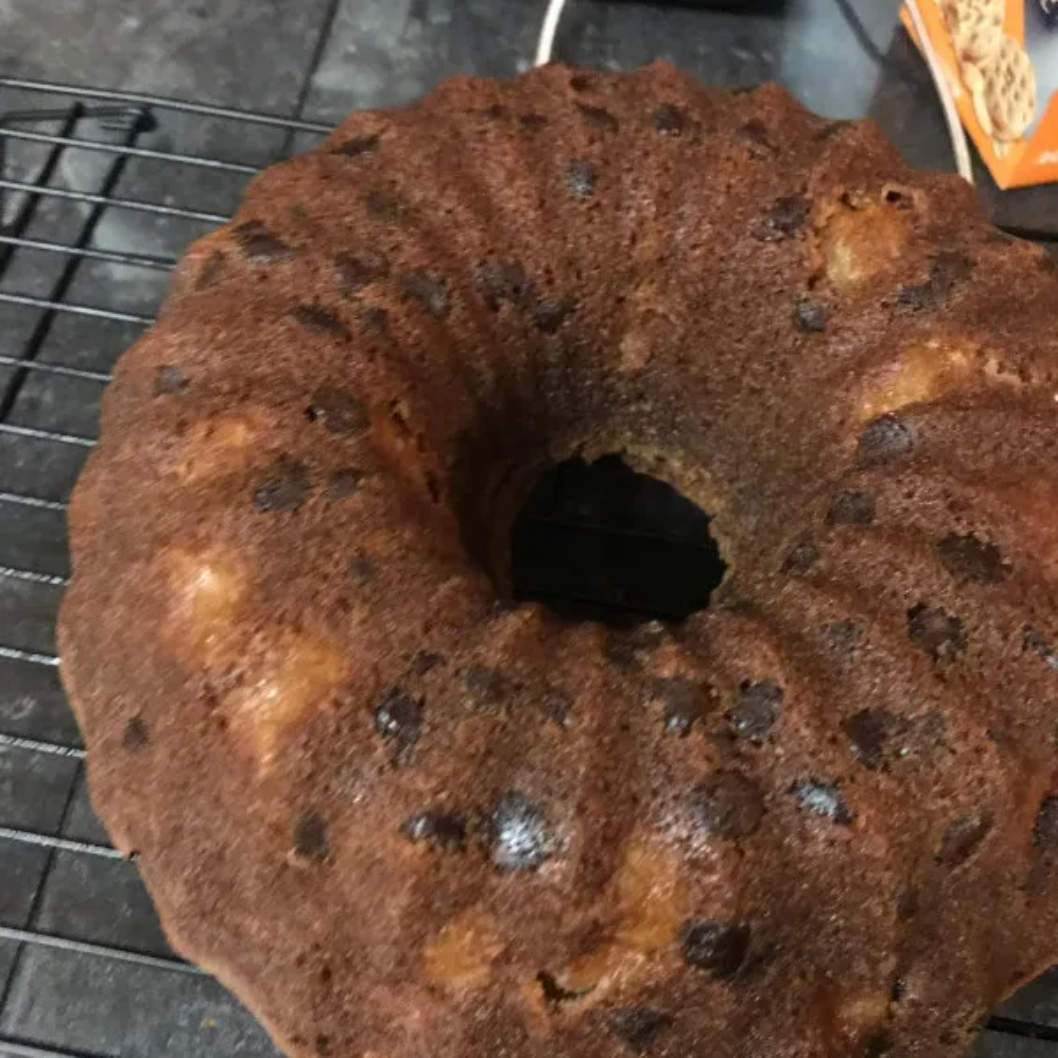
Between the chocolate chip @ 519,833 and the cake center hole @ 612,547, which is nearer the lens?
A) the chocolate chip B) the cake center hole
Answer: A) the chocolate chip
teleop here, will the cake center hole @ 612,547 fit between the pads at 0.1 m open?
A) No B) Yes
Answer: B) Yes
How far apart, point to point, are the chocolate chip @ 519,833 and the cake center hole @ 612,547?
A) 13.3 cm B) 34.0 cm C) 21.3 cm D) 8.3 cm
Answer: A) 13.3 cm
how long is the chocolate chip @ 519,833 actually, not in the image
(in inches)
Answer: 0.5 in
